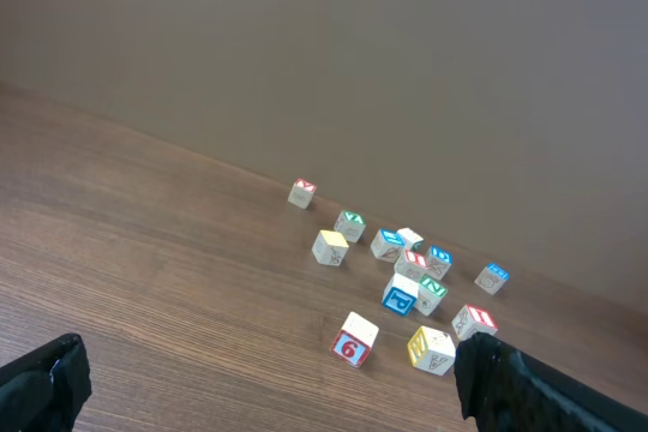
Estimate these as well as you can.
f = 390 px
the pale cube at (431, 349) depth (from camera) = 14 inches
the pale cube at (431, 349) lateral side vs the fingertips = Right
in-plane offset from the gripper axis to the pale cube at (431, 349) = Right 5 inches and down 8 inches
